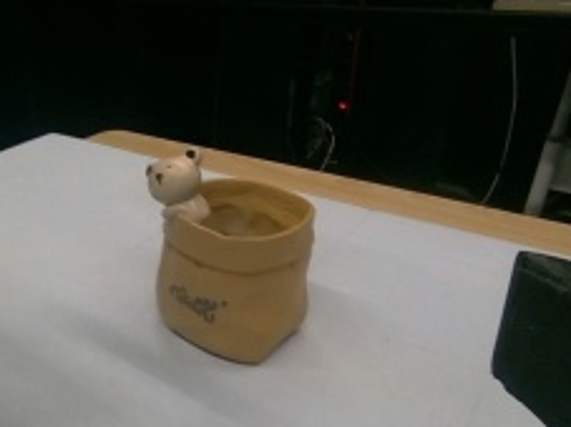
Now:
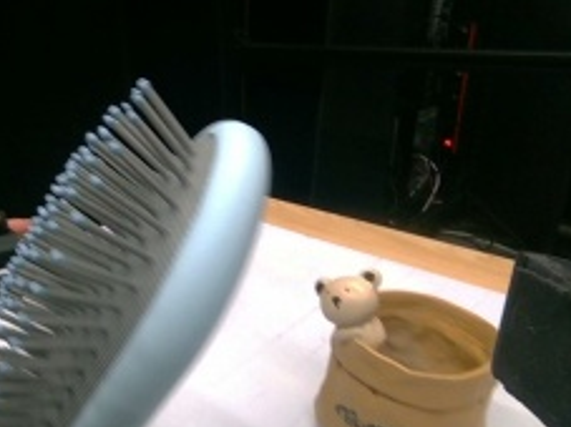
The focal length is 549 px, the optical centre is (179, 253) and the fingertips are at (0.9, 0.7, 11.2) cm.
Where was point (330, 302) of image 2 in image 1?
[155, 180]
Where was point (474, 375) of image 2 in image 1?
[280, 236]
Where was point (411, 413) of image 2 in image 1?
[229, 279]
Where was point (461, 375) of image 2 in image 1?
[268, 236]
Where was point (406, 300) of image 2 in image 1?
[236, 186]
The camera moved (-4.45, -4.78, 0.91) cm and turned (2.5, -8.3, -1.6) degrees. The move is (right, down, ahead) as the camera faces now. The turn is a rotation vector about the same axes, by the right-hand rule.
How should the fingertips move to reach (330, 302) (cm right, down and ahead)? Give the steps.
In image 1: (155, 180)
Lens distortion: small
Without the rotation = (155, 180) rotated by (-2.5, 8.3, 1.6) degrees = (236, 204)
Shift in y = 204 − 302 = -98 px
Pixels from centre = 204 − 253 = -49 px
Depth = (focal length × move down − pixels from centre × move ahead) / shift = (549 × (-4.78) − (-49) × 0.91) / (-98) = (-2624.22 − (-44.59)) / (-98) = -2579.63 / (-98) = 26.3 cm
Right of the camera = (x − centre x) × depth / focal length = (330 − 179) × 26.3 / 549 = 7.2 cm
Down from the camera = (y − centre y) × depth / focal length = (302 − 253) × 26.3 / 549 = 2.3 cm
Offset = (right, down, depth) − fingertips = (7.2, 2.3, 26.3) − (0.9, 0.7, 11.2) = (6.3, 1.6, 15.1) cm
Between the fingers? no
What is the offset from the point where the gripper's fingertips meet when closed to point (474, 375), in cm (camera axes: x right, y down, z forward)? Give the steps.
In image 1: (280, 236)
Lens distortion: small
Without the rotation = (280, 236) rotated by (-2.5, 8.3, 1.6) degrees = (365, 264)
Shift in y = 264 − 375 = -111 px
Pixels from centre = 264 − 253 = 11 px
Depth = (focal length × move down − pixels from centre × move ahead) / shift = (549 × (-4.78) − 11 × 0.91) / (-111) = (-2624.22 − 10.01) / (-111) = -2634.23 / (-111) = 23.7 cm
Right of the camera = (x − centre x) × depth / focal length = (474 − 179) × 23.7 / 549 = 12.7 cm
Down from the camera = (y − centre y) × depth / focal length = (375 − 253) × 23.7 / 549 = 5.3 cm
Offset = (right, down, depth) − fingertips = (12.7, 5.3, 23.7) − (0.9, 0.7, 11.2) = (11.8, 4.6, 12.5) cm
Between the fingers? no
